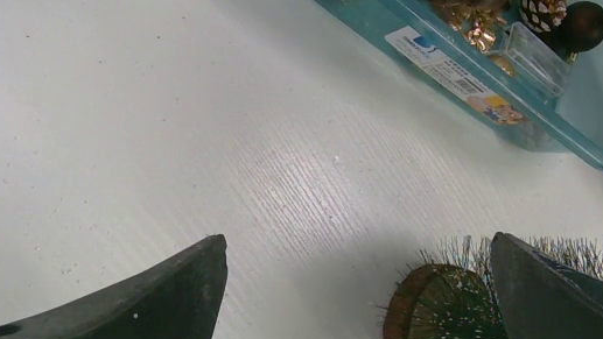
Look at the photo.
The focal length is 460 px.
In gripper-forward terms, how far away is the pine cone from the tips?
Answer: 298 mm.
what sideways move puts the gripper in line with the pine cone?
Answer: Right 162 mm.
